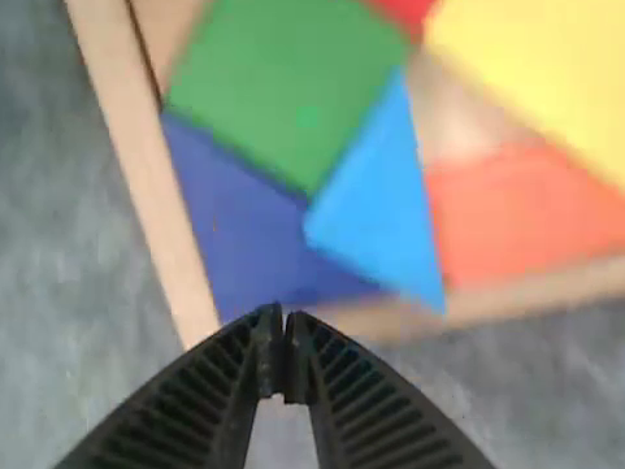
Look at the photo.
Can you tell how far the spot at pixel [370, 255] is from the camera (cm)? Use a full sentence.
The distance from the camera to the spot at pixel [370, 255] comes out to 12 cm.
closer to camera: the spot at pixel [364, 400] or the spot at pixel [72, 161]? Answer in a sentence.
In this photo, of the spot at pixel [364, 400] and the spot at pixel [72, 161], the one closer to the camera is the spot at pixel [364, 400].
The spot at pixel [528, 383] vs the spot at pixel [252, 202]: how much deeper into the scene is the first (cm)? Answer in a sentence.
Subtracting the depth of the spot at pixel [252, 202] from that of the spot at pixel [528, 383] gives 3 cm.
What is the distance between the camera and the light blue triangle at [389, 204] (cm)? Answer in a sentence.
The camera is separated from the light blue triangle at [389, 204] by 12 cm.
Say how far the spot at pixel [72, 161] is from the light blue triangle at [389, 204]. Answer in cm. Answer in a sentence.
The segment joining the spot at pixel [72, 161] and the light blue triangle at [389, 204] has a length of 7 cm.
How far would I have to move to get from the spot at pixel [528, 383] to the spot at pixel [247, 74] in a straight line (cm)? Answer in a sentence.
As the crow flies, the spot at pixel [528, 383] to the spot at pixel [247, 74] is 10 cm.
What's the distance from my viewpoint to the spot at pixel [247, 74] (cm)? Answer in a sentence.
Relative to the camera, the spot at pixel [247, 74] sits at a depth of 11 cm.
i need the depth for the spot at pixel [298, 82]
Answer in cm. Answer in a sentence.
Judging by eye, the spot at pixel [298, 82] is 11 cm from the camera.
